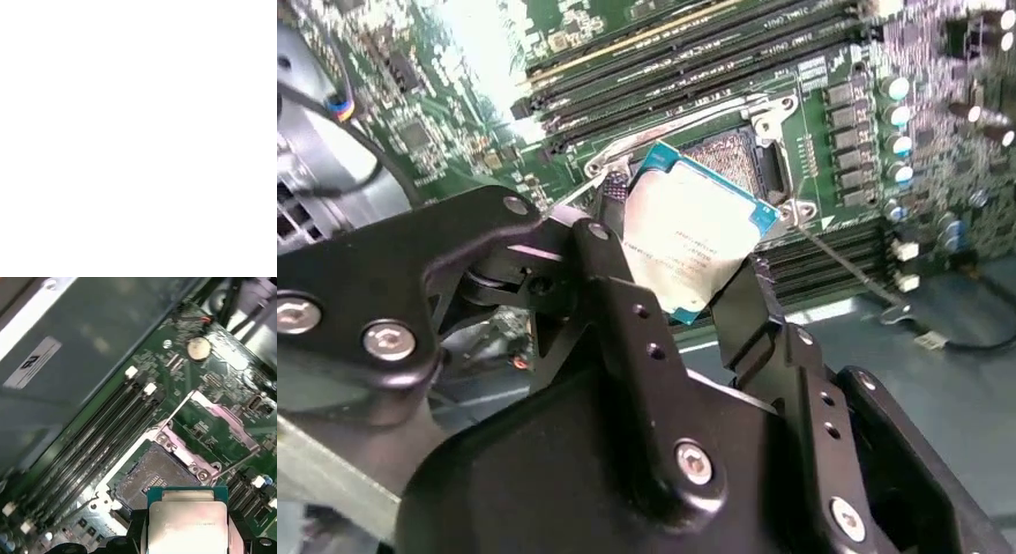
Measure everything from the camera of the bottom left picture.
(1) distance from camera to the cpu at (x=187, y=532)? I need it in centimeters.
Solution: 15 cm.
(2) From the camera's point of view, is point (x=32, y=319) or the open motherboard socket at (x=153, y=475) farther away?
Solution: The open motherboard socket at (x=153, y=475).
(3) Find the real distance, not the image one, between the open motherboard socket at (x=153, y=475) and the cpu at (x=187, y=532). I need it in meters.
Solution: 0.09 m.
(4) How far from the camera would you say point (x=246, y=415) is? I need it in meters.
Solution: 0.23 m.
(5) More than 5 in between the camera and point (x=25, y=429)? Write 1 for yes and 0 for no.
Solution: 1
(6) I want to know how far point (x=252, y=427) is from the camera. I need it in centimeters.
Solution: 23 cm.
